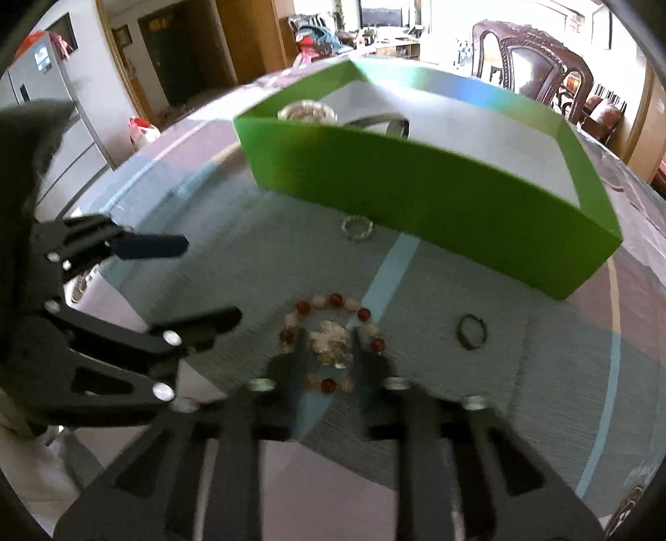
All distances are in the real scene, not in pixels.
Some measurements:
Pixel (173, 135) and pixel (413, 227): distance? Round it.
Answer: Somewhere around 45 cm.
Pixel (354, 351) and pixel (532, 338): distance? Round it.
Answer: Somewhere around 12 cm.
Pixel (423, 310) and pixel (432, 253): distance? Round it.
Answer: Somewhere around 4 cm.
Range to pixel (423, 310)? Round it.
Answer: Pixel (423, 310) sits about 14 cm away.
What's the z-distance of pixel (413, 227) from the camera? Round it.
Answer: 16 cm.
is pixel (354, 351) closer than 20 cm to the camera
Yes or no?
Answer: Yes.
